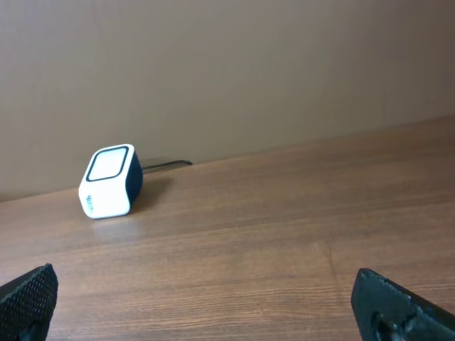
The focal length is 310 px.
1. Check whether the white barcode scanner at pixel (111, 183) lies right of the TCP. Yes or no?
no
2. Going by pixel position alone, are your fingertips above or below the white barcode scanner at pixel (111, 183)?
below
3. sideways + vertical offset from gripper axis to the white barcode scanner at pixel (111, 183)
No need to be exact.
left: 6 inches and down: 6 inches
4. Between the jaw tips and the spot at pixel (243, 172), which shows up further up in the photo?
the spot at pixel (243, 172)
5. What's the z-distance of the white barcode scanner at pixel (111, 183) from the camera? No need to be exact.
20 inches
